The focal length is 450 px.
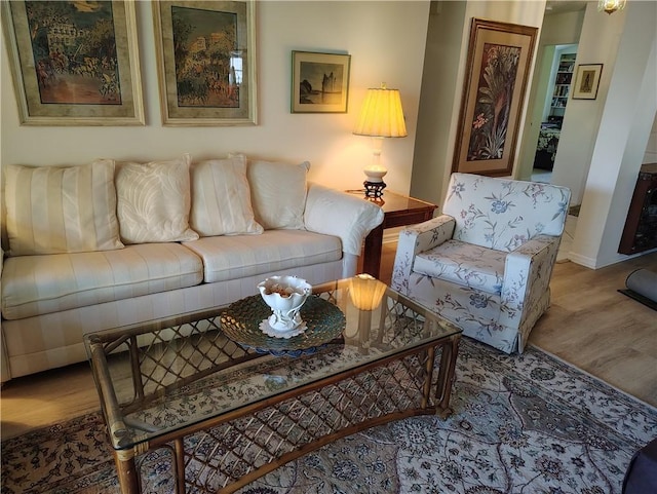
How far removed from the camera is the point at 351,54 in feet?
10.7

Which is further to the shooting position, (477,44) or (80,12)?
(477,44)

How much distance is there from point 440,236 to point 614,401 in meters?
1.22

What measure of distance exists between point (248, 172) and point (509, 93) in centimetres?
281

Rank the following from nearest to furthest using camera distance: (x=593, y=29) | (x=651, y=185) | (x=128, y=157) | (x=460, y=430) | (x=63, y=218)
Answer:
1. (x=460, y=430)
2. (x=63, y=218)
3. (x=128, y=157)
4. (x=651, y=185)
5. (x=593, y=29)

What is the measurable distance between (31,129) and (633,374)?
3.33 m

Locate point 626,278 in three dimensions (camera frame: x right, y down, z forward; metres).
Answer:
(2.23, 0.24, 3.39)

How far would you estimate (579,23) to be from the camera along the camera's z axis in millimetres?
6027

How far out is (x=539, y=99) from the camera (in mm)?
6750

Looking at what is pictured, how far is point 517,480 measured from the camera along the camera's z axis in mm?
1621

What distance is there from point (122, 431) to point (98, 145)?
188cm

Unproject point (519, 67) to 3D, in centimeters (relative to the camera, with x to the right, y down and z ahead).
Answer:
(179, -168, 425)

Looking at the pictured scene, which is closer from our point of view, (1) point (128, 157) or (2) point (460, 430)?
(2) point (460, 430)

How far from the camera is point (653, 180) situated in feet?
11.8

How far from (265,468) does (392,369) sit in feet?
2.97

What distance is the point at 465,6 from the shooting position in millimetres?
3705

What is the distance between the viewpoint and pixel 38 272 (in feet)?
6.40

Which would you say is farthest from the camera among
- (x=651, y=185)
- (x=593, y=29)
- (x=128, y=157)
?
(x=593, y=29)

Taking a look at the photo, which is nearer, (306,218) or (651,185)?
(306,218)

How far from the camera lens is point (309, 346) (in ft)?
5.26

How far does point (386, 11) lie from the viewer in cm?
331

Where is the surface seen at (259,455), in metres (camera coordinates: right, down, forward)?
(-0.25, 0.76, 1.66)

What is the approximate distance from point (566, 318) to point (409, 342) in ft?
5.32
